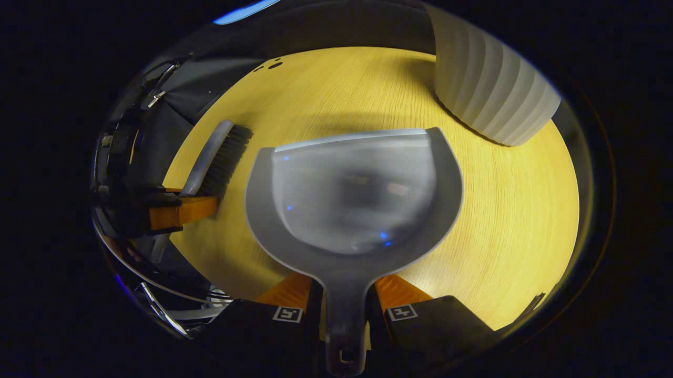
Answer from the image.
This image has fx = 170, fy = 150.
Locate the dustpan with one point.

(352,194)

